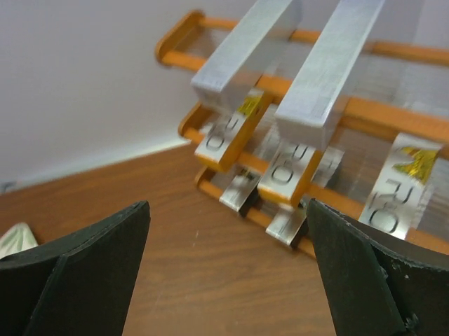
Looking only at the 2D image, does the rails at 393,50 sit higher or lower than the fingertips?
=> higher
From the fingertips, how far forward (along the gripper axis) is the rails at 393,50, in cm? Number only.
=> 19.0
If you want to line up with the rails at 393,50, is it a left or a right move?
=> right
